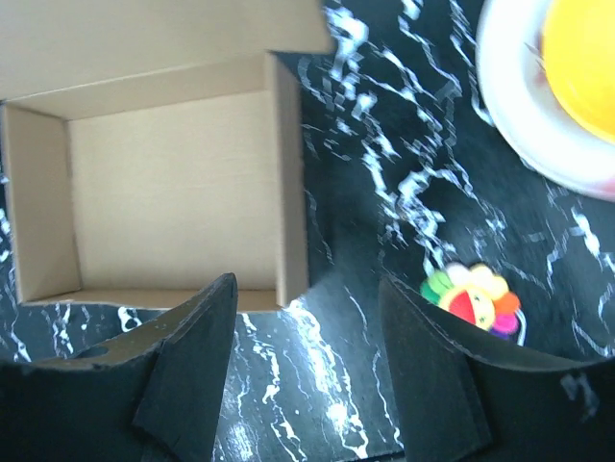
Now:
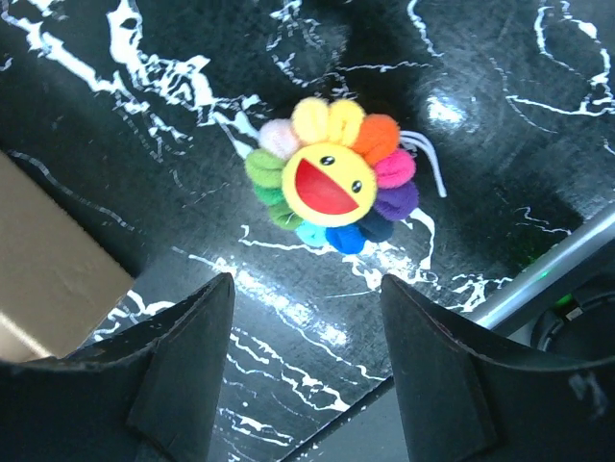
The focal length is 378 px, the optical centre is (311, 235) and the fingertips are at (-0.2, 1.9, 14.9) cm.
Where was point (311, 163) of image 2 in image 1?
[468, 295]
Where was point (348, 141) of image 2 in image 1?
[493, 297]
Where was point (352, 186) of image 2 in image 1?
[480, 318]
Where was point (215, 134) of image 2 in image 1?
[419, 250]
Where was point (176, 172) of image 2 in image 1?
[383, 253]
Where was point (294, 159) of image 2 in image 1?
[460, 287]
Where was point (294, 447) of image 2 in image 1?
out of view
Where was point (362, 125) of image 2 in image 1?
[505, 294]
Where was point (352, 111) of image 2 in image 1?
[503, 284]
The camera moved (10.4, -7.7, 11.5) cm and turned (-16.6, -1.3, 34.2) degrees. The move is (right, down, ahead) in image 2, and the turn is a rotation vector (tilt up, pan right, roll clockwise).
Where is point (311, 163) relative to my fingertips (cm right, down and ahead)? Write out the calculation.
Same point in image 1: (468, 295)
Lens distortion: small
Without the rotation = (468, 295) rotated by (16.6, 1.3, -34.2) degrees = (457, 85)
Parallax in x = 457 - 311 = 146 px
Pixels from centre = 457 - 311 = 146 px
Depth = (focal length * move right - pixels from centre * move ahead) / parallax = (378 * 10.4 - 146 * 11.5) / 146 = (3931.2 - 1679) / 146 = 2252.2 / 146 = 15.4 cm
Right of the camera = (x - centre x) * depth / focal length = (311 - 311) * 15.4 / 378 = 0.0 cm
Down from the camera = (y - centre y) * depth / focal length = (163 - 235) * 15.4 / 378 = -2.9 cm
From the fingertips = (right, down, depth) - fingertips = (0.0, -2.9, 15.4) - (-0.2, 1.9, 14.9) = (0.2, -4.8, 0.5) cm
Between the fingers? no
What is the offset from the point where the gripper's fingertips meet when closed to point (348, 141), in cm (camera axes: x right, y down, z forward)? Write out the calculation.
Same point in image 1: (493, 297)
Lens distortion: small
Without the rotation = (493, 297) rotated by (16.6, 1.3, -34.2) degrees = (481, 72)
Parallax in x = 481 - 348 = 133 px
Pixels from centre = 481 - 311 = 170 px
Depth = (focal length * move right - pixels from centre * move ahead) / parallax = (378 * 10.4 - 170 * 11.5) / 133 = (3931.2 - 1955) / 133 = 1976.2 / 133 = 14.9 cm
Right of the camera = (x - centre x) * depth / focal length = (348 - 311) * 14.9 / 378 = 1.5 cm
Down from the camera = (y - centre y) * depth / focal length = (141 - 235) * 14.9 / 378 = -3.7 cm
From the fingertips = (right, down, depth) - fingertips = (1.5, -3.7, 14.9) - (-0.2, 1.9, 14.9) = (1.7, -5.6, 0.0) cm
Between the fingers? no
